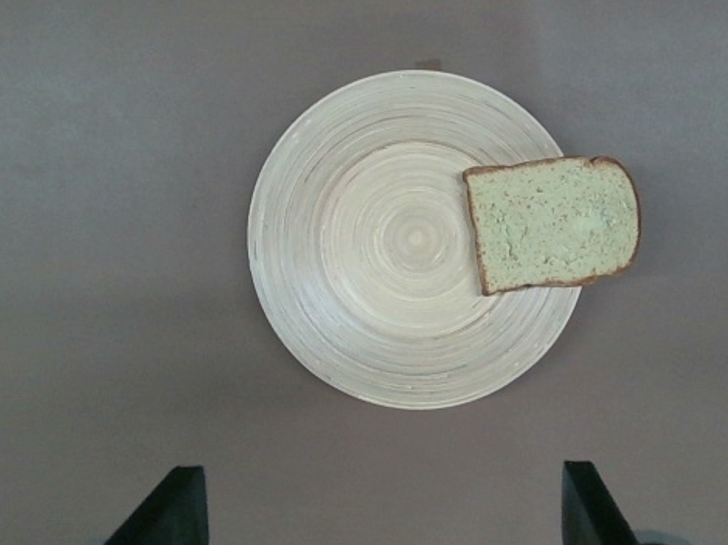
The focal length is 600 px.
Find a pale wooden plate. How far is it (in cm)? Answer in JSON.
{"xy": [374, 255], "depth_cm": 56.8}
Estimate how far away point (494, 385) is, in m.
0.551
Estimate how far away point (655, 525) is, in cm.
60.0
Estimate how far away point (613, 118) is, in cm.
55.9
